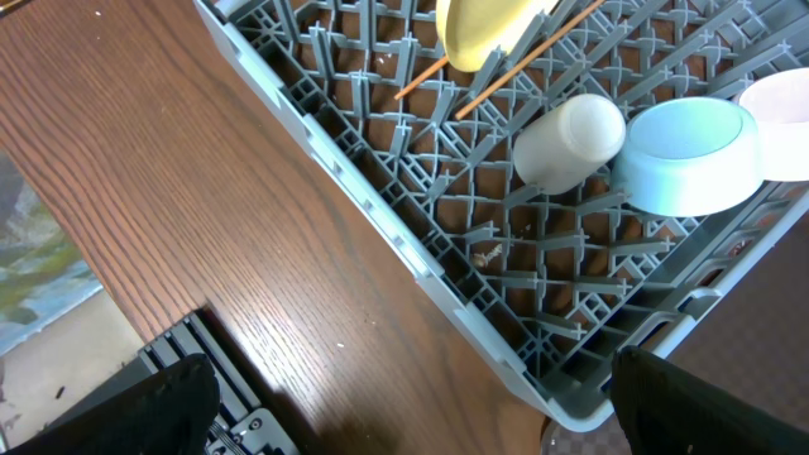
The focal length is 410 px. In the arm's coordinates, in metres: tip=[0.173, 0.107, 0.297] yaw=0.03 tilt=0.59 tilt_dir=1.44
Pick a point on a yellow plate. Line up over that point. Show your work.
Yellow plate: at (478, 24)
Going straight down, the gripper lands at: (372, 302)
Offset right in the picture: about 0.089 m
Offset up in the picture: about 0.253 m
Picture right, in the arm's axes = (cos(yaw), sin(yaw)) = (cos(0.03), sin(0.03)) = (1.000, 0.030)
Picture up, in the arm's axes = (-sin(yaw), cos(yaw)) = (-0.030, 1.000)
Move = offset right * picture right + offset up * picture up = 0.089 * (1.000, 0.030) + 0.253 * (-0.030, 1.000) = (0.081, 0.256) m
Goal = tip + move = (0.173, 0.107) + (0.081, 0.256) = (0.254, 0.363) m
Length of the move = sqrt(0.081^2 + 0.256^2) = 0.269 m
Lined up already (within 0.02 m)? 0.269 >= 0.02, so no
